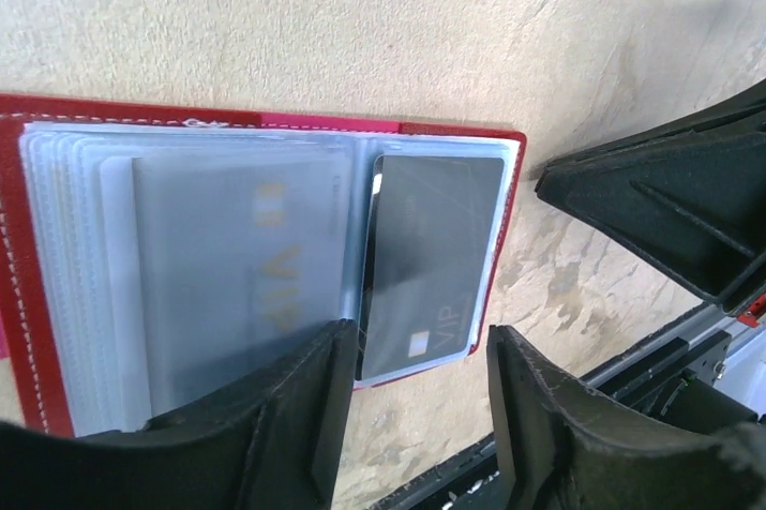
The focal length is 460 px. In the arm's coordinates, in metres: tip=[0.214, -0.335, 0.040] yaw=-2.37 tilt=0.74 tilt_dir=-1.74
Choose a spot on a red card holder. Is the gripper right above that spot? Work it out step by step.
Red card holder: at (11, 110)
Where the gripper would land: (384, 301)
Offset right in the image ≈ -0.082 m
Offset up in the image ≈ 0.071 m
Image right, in the arm's axes = (cos(yaw), sin(yaw)) = (cos(-2.37), sin(-2.37)) = (-0.717, -0.697)
Image up, in the arm's axes = (-sin(yaw), cos(yaw)) = (0.697, -0.717)
Move = offset right × image right + offset up × image up = -0.082 × (-0.717, -0.697) + 0.071 × (0.697, -0.717) = (0.108, 0.006) m
New position = tip + move = (0.214, -0.335) + (0.108, 0.006) = (0.322, -0.329) m
Distance to move = √(0.108² + 0.006²) = 0.108 m
Lined up (within 0.02 m)? 0.108 ≥ 0.02, so no
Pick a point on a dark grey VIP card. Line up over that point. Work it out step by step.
Dark grey VIP card: at (436, 198)
Where the gripper would land: (384, 301)
Offset right in the image ≈ 0.022 m
Offset up in the image ≈ 0.034 m
Image right, in the arm's axes = (cos(yaw), sin(yaw)) = (cos(-2.37), sin(-2.37)) = (-0.717, -0.697)
Image up, in the arm's axes = (-sin(yaw), cos(yaw)) = (0.697, -0.717)
Move = offset right × image right + offset up × image up = 0.022 × (-0.717, -0.697) + 0.034 × (0.697, -0.717) = (0.008, -0.040) m
New position = tip + move = (0.214, -0.335) + (0.008, -0.040) = (0.222, -0.375) m
Distance to move = √(0.008² + (-0.040)²) = 0.041 m
Already lined up (within 0.02 m)? 0.041 ≥ 0.02, so no
